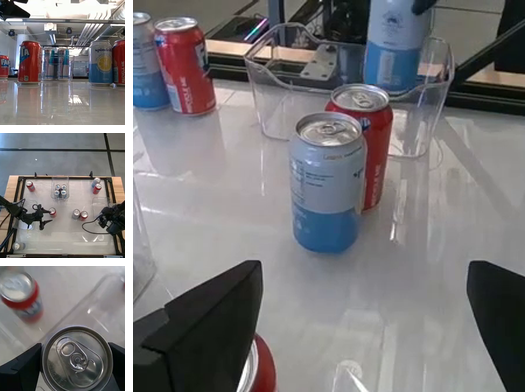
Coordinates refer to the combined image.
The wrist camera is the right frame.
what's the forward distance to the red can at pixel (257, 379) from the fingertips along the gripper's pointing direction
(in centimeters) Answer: Around 3.0 centimeters to go.
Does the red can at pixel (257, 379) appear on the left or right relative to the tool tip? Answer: Left for the red can at pixel (257, 379).
